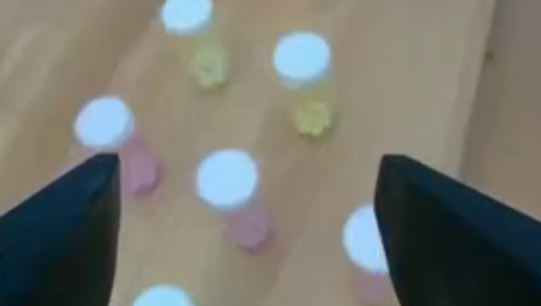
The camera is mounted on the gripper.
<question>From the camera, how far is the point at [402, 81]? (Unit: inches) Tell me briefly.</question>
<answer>The camera is 14.1 in from the point at [402, 81].</answer>
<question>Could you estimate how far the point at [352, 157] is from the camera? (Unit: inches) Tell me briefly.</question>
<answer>About 13.5 in.</answer>
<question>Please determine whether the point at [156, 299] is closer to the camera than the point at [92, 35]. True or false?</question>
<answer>true</answer>
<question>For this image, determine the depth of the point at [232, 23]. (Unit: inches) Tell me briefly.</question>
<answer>It's 15.5 in away.</answer>
